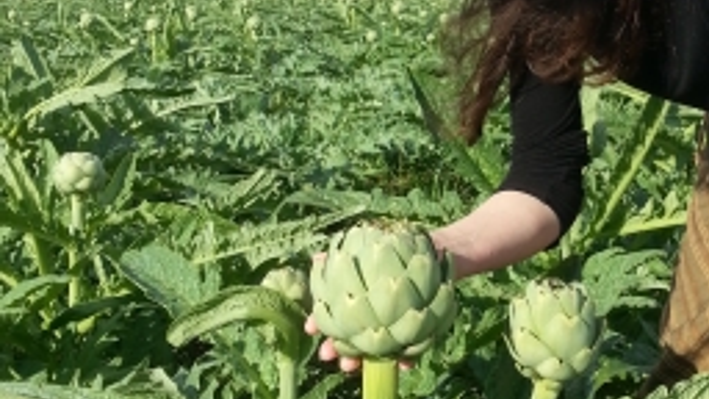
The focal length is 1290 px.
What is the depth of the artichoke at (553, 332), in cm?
116.9
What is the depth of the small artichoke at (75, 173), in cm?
209.0
